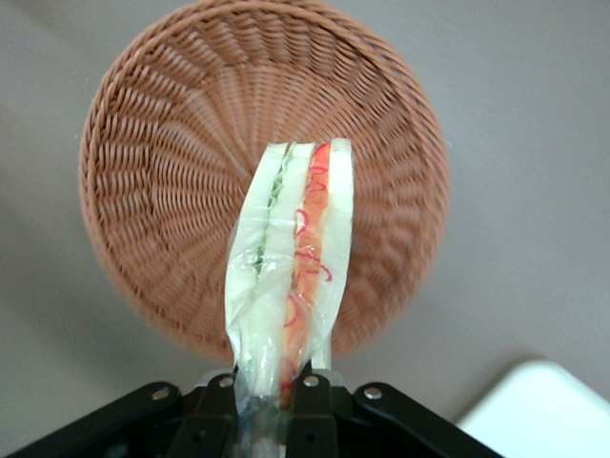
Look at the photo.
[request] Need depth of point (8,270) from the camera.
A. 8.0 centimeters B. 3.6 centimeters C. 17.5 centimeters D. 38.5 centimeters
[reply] D. 38.5 centimeters
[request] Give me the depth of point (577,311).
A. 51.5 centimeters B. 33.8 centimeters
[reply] B. 33.8 centimeters
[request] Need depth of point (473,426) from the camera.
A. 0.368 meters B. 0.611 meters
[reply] A. 0.368 meters
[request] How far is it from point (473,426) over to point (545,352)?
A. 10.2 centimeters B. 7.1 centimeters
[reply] A. 10.2 centimeters
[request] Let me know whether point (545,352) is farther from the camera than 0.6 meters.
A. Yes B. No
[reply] B. No
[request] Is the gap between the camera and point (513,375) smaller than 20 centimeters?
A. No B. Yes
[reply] A. No
